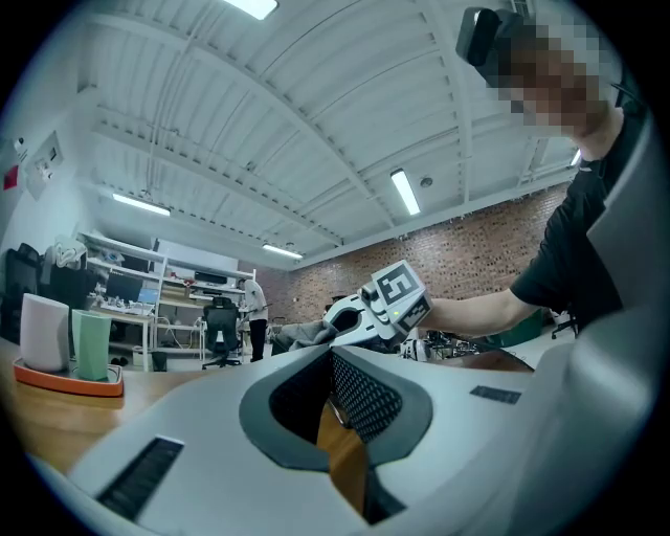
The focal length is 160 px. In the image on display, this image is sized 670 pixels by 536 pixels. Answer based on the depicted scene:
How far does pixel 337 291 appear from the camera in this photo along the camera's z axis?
417.3 cm

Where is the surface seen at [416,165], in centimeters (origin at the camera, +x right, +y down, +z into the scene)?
(132.6, -163.0, 213.7)

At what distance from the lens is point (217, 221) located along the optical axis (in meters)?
3.062

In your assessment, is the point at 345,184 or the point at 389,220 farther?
the point at 389,220

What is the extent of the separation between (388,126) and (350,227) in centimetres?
258.7

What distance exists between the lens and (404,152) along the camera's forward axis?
188.5 centimetres

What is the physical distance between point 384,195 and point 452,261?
1907mm

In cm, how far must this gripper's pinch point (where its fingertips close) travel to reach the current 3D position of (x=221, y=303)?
245.3

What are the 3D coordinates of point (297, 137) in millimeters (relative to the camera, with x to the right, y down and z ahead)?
(-461, -1634, 1649)

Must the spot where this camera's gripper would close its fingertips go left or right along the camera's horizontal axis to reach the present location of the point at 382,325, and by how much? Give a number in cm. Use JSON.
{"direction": "right", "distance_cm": 6.0}

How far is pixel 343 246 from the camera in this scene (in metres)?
4.371

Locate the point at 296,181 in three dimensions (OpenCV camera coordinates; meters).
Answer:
(-0.619, -1.404, 2.393)

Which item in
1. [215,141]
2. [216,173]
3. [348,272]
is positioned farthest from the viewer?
[348,272]

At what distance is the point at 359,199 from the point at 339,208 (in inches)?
19.08

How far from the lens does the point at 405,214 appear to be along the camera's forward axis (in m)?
3.449

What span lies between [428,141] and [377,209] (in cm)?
156.4

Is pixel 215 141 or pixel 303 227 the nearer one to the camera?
pixel 215 141

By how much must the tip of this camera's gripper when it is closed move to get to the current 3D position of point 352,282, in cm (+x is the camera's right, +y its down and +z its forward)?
(45.2, 35.2, 388.0)

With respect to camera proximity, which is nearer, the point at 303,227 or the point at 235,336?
the point at 235,336

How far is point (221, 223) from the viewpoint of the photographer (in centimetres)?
317.0

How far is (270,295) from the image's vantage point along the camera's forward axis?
5898 millimetres

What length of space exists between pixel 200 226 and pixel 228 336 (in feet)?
8.366

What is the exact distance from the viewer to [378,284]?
23.3 cm

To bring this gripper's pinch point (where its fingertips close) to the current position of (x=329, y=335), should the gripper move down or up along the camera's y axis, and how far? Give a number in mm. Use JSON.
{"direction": "down", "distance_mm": 48}

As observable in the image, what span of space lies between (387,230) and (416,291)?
3.803 m

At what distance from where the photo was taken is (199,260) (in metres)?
4.348

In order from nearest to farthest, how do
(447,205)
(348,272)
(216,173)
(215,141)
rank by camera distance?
1. (215,141)
2. (216,173)
3. (447,205)
4. (348,272)
